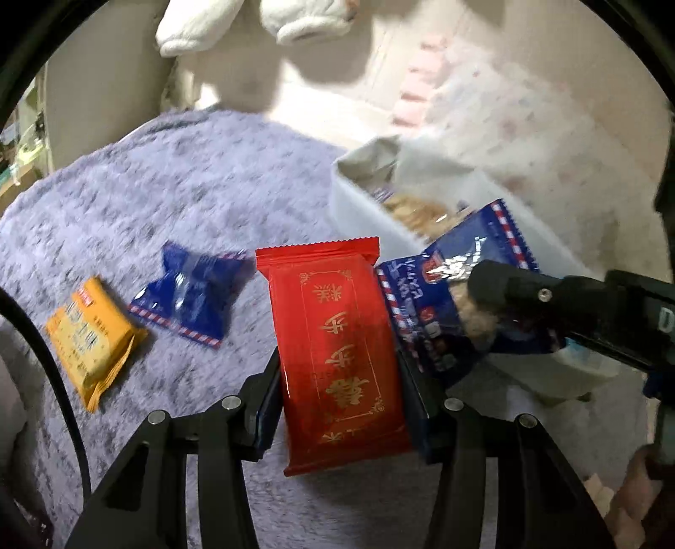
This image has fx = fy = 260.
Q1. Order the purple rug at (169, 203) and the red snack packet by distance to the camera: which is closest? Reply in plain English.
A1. The closer one is the red snack packet.

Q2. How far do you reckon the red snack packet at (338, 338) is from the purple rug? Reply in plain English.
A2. Just about 253 mm.

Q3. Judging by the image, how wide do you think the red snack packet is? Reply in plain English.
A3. Probably around 50 mm.

